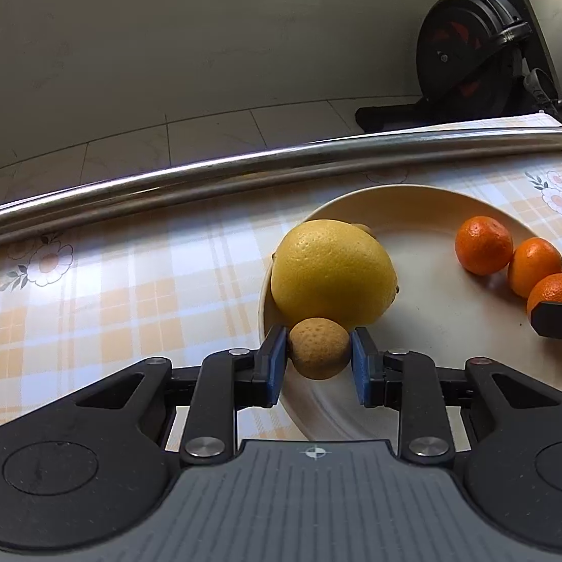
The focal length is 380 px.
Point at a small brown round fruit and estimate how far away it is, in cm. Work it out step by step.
Location: (319, 342)
Opposite edges: (318, 317), (321, 379)
Size in the image = sqrt((321 - 318)**2 + (379 - 317)**2) = 62 px
Actual size ~ 2.2 cm
Depth = focal length * actual size / size in the image = 380 * 2.2 / 62 = 13.5 cm
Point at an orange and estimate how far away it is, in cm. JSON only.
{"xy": [482, 244], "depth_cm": 21.5}
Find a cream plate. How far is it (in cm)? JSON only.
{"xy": [451, 315], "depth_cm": 21.2}
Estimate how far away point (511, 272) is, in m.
0.212
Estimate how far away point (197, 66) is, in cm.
109.2
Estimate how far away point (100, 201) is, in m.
0.233
